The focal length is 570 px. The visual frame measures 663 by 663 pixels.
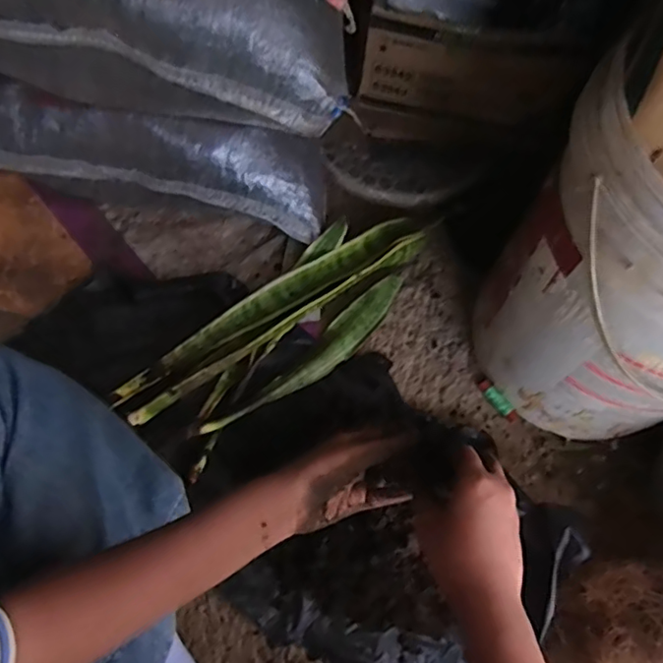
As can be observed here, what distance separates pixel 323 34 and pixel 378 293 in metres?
0.298

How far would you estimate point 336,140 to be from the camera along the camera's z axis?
79.3 cm

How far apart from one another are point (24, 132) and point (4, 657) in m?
0.567

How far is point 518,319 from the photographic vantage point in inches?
23.56

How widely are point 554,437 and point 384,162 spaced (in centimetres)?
41.7

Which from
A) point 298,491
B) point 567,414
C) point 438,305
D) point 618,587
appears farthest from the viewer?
point 438,305

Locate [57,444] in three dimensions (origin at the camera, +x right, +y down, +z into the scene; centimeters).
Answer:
(-23.7, 9.8, 48.3)

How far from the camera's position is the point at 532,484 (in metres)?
0.660

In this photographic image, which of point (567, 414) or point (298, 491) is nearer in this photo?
point (298, 491)

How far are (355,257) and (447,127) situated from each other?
0.219 meters

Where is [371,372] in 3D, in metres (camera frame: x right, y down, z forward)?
(0.047, 0.050, 0.687)

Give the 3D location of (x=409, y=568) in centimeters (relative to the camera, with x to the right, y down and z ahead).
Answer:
(7.8, 23.7, 56.6)

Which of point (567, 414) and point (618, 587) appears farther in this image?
point (567, 414)

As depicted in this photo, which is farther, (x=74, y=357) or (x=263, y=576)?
(x=74, y=357)

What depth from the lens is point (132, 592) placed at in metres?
0.394

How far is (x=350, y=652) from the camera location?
569 millimetres

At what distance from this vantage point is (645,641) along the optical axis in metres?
0.547

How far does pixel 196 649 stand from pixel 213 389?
0.272m

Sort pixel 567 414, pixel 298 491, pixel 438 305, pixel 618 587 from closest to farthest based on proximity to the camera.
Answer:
pixel 298 491 < pixel 618 587 < pixel 567 414 < pixel 438 305

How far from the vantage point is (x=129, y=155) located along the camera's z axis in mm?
663

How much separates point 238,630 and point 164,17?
0.586 metres

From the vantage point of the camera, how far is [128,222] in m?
0.736

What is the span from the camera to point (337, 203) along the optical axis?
797 millimetres
